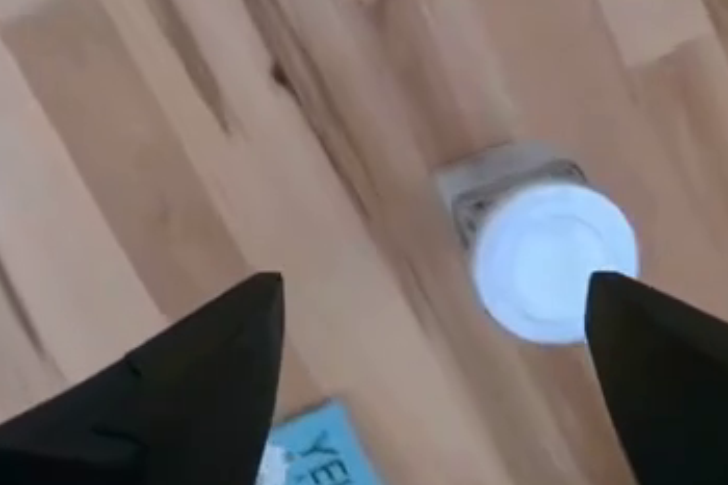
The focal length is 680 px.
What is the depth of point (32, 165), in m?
0.287
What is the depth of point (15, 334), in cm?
29.8
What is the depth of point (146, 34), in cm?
27.9
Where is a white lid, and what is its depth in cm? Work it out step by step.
Pixel: (554, 234)
Edges: (497, 321), (603, 195)
Size in pixels = √((603 - 497)² + (321 - 195)²) = 165 px
Actual size ≈ 4.4 cm
Depth = focal length × actual size / size in pixels = 680 × 4.4 / 165 = 18.1 cm
